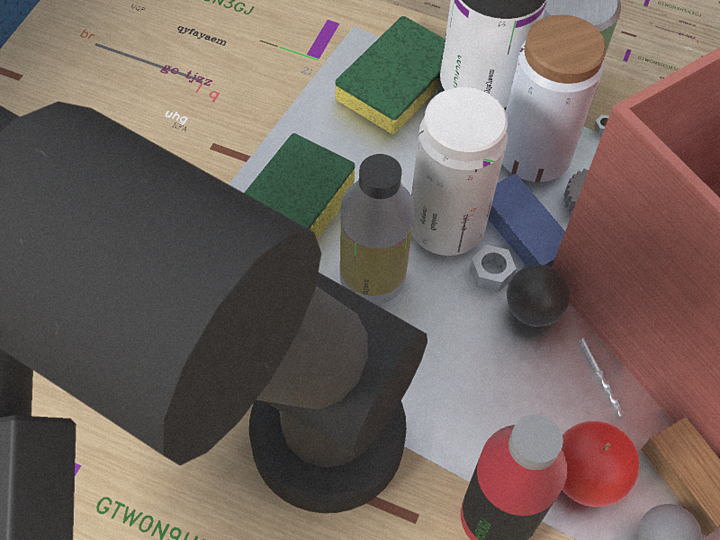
From the camera's viewpoint, the farther of the block seen at (x=525, y=222) and the bottle seen at (x=376, y=230) is the block.
The distance from the camera to the spot at pixel (x=679, y=248) exceeds that to the spot at pixel (x=58, y=507) by 18.9 centimetres.
Measured from the camera, the sponge seen at (x=393, y=75) is 89.2 centimetres away.
